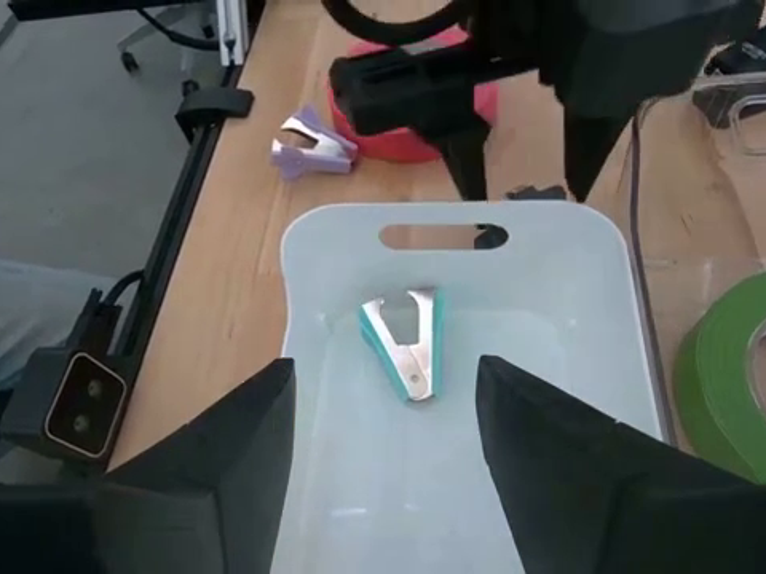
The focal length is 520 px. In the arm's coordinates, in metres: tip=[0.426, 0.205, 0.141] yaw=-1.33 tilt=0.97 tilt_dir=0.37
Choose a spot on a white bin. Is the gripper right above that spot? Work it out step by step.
White bin: at (394, 511)
Going straight down, the gripper lands at: (424, 516)
Offset right in the image ~ -0.013 m
Offset up in the image ~ 0.002 m
Image right, in the arm's axes = (cos(yaw), sin(yaw)) = (cos(-1.33), sin(-1.33)) = (0.238, -0.971)
Image up, in the arm's axes = (-sin(yaw), cos(yaw)) = (0.971, 0.238)
Move = offset right * image right + offset up * image up = -0.013 * (0.238, -0.971) + 0.002 * (0.971, 0.238) = (-0.001, 0.013) m
New position = tip + move = (0.426, 0.205) + (-0.001, 0.013) = (0.425, 0.218) m
Distance to move = sqrt((-0.001)**2 + 0.013**2) = 0.013 m
Lined up (within 0.02 m)? 0.013 < 0.02, so yes
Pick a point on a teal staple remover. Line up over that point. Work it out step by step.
Teal staple remover: at (412, 361)
Going straight down, the gripper lands at: (424, 516)
Offset right in the image ~ 0.000 m
Offset up in the image ~ 0.068 m
Image right, in the arm's axes = (cos(yaw), sin(yaw)) = (cos(-1.33), sin(-1.33)) = (0.238, -0.971)
Image up, in the arm's axes = (-sin(yaw), cos(yaw)) = (0.971, 0.238)
Move = offset right * image right + offset up * image up = 0.000 * (0.238, -0.971) + 0.068 * (0.971, 0.238) = (0.066, 0.016) m
New position = tip + move = (0.426, 0.205) + (0.066, 0.016) = (0.492, 0.221) m
Distance to move = sqrt(0.066**2 + 0.016**2) = 0.068 m
Lined up to begin with (within 0.02 m)? 0.068 >= 0.02, so no
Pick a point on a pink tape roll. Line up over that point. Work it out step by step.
Pink tape roll: at (398, 145)
Going straight down, the gripper lands at: (424, 516)
Offset right in the image ~ 0.002 m
Offset up in the image ~ 0.222 m
Image right, in the arm's axes = (cos(yaw), sin(yaw)) = (cos(-1.33), sin(-1.33)) = (0.238, -0.971)
Image up, in the arm's axes = (-sin(yaw), cos(yaw)) = (0.971, 0.238)
Move = offset right * image right + offset up * image up = 0.002 * (0.238, -0.971) + 0.222 * (0.971, 0.238) = (0.216, 0.051) m
New position = tip + move = (0.426, 0.205) + (0.216, 0.051) = (0.642, 0.256) m
Distance to move = sqrt(0.216**2 + 0.051**2) = 0.222 m
Lined up to begin with (within 0.02 m)? 0.222 >= 0.02, so no
